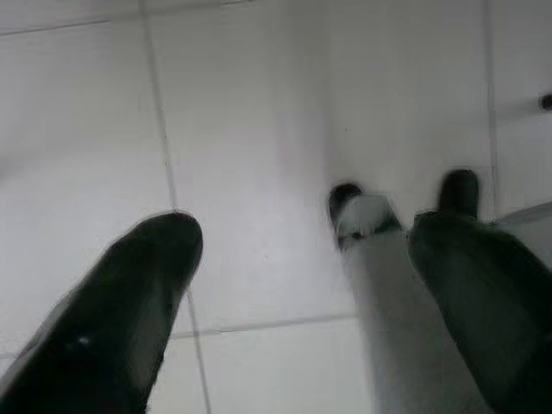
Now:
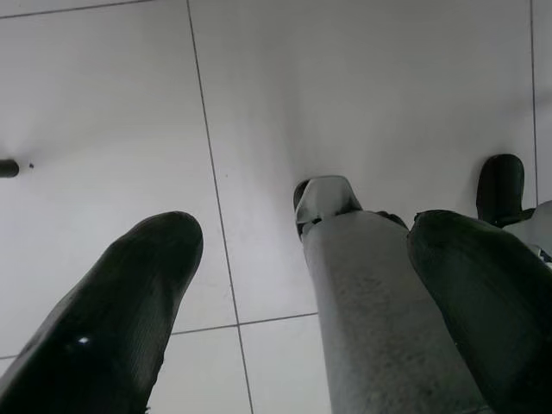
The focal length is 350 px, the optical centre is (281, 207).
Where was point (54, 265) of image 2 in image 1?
out of view
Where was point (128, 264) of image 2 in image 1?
on the gripper
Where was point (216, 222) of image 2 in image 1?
hidden
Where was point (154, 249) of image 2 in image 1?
on the gripper
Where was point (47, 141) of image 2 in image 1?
out of view
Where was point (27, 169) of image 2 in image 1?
out of view
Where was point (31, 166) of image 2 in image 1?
out of view
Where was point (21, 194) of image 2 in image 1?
out of view
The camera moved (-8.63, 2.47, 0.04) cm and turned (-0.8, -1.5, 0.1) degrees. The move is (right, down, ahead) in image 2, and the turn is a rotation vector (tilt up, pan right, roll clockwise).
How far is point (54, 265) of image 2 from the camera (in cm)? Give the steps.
Match in image 1: out of view, so can't triangulate
Depth ≈ 59.6 cm
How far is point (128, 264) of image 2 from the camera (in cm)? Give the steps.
Match in image 1: it moves with the camera, so can't triangulate
Depth ≈ 6.9 cm
